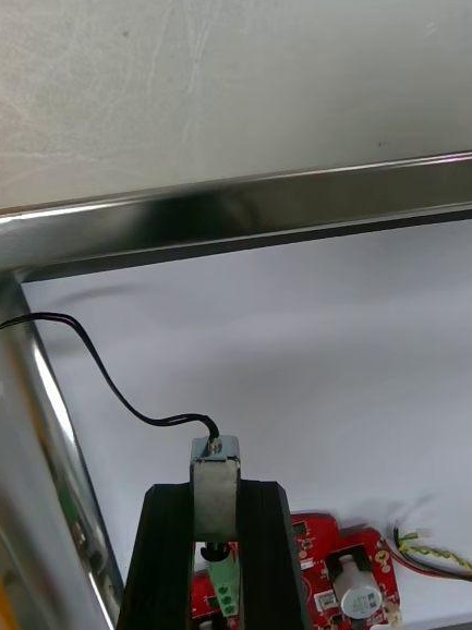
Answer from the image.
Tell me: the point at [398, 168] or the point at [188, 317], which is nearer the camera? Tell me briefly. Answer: The point at [398, 168] is closer.
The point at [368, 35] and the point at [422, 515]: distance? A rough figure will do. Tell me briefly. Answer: My estimate is 0.18m.
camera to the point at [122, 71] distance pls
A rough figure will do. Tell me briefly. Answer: Depth: 0.10m.
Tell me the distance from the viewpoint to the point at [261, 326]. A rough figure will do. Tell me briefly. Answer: I'd estimate 0.13m.
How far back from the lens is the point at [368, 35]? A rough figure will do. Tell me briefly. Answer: 0.10m from the camera.
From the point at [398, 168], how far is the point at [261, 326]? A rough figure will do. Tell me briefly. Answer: I get 0.06m.
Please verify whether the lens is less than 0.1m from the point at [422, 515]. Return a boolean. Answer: false
